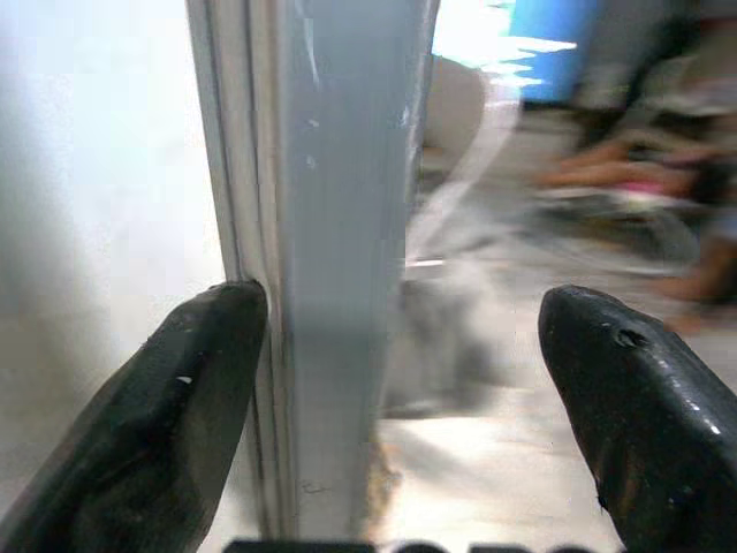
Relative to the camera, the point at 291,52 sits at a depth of 7.5 centimetres.
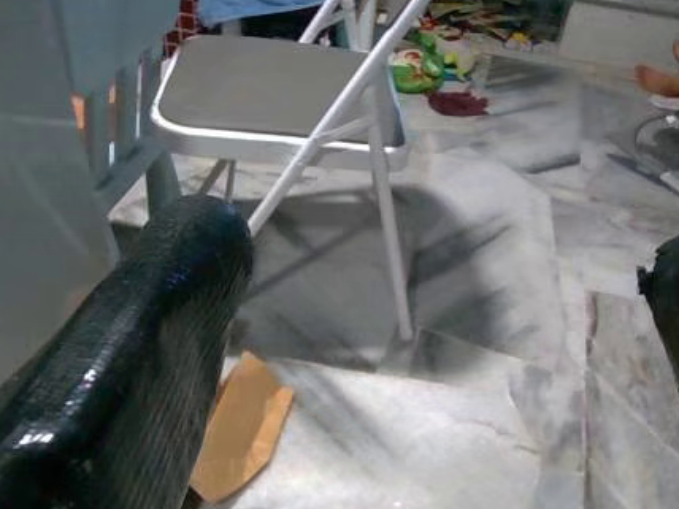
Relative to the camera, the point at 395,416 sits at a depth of 100.3 centimetres.
